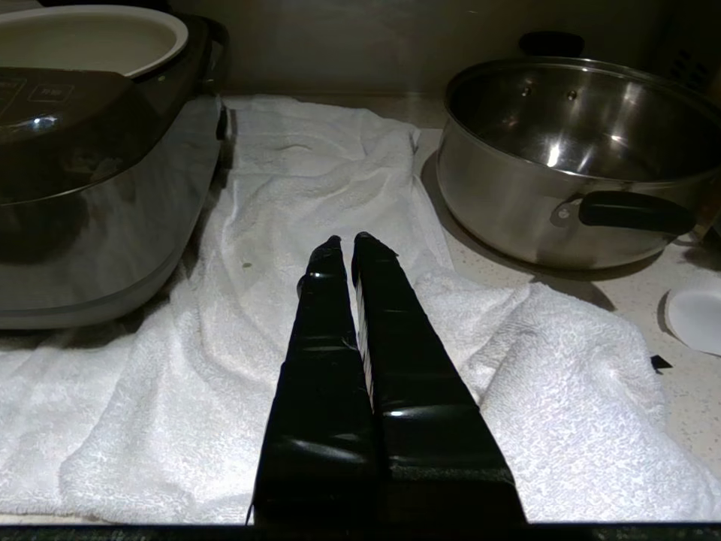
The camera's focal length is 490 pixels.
The depth of the cooker @ (x=22, y=181) is ten inches.
In this image, the depth of the white towel @ (x=134, y=390) is roughly thirteen inches.
The depth at the spot at (x=170, y=494) is eleven inches.
Along the camera's viewing axis, the spot at (x=234, y=118) is twenty-three inches out.
